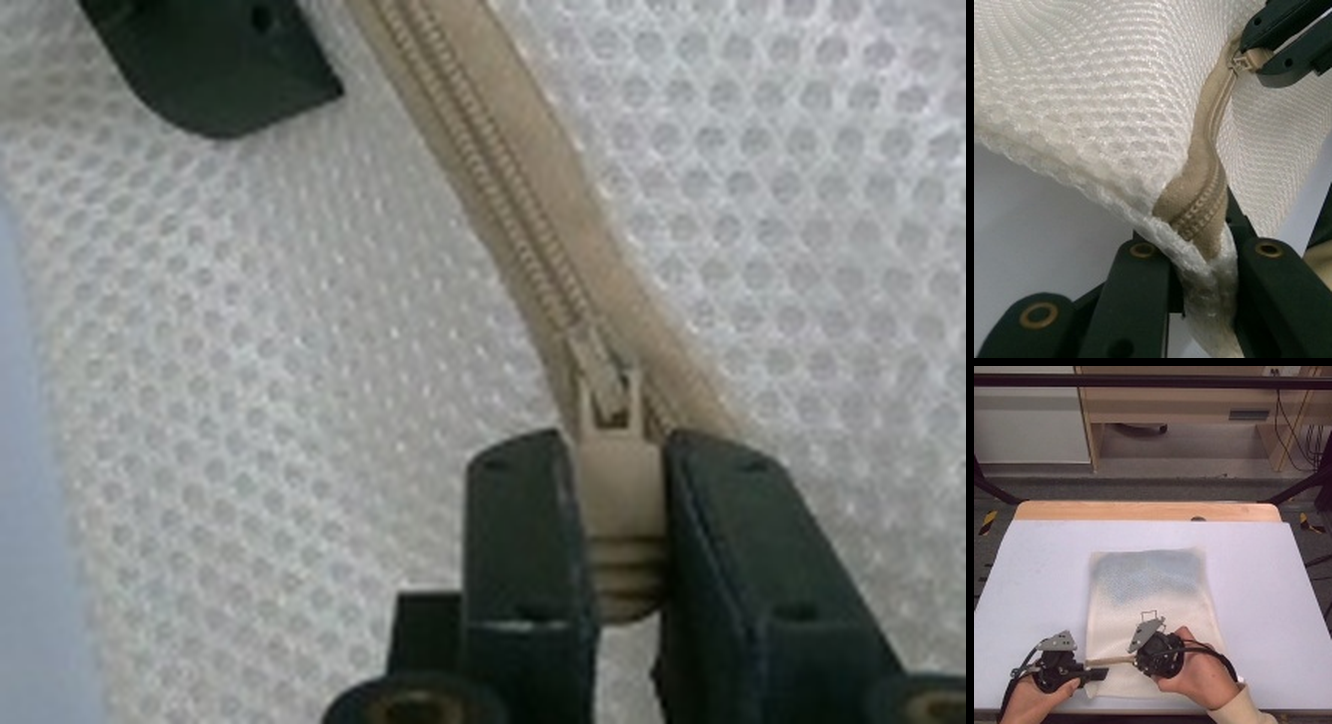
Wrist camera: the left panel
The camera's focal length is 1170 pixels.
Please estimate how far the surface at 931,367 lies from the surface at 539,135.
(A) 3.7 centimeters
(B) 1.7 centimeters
A
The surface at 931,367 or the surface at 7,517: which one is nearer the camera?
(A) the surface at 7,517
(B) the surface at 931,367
B
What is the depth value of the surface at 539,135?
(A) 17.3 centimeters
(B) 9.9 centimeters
B
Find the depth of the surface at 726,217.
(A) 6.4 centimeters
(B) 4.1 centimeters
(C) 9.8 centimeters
C
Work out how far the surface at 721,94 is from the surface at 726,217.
1.0 centimeters
